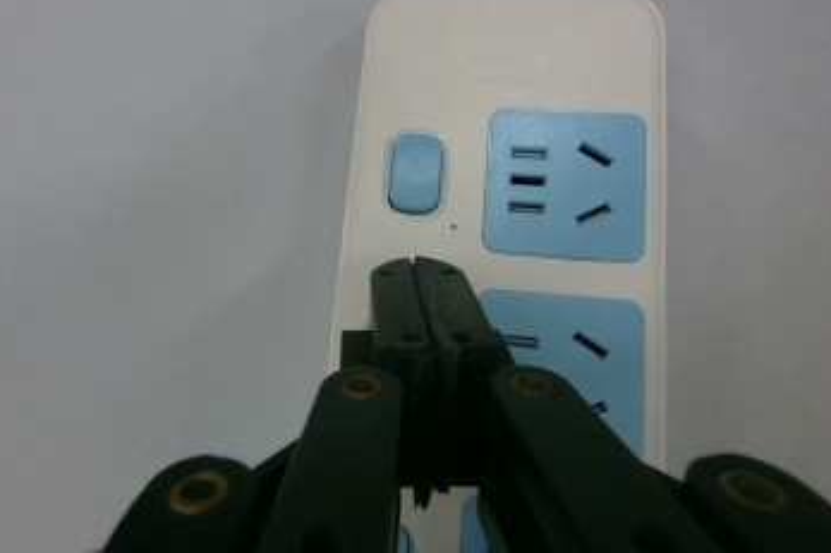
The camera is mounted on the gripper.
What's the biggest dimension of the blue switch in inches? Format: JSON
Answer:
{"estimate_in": 0.7}
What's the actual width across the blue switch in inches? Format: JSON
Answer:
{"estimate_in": 0.5}
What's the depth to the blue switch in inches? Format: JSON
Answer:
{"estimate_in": 4.8}
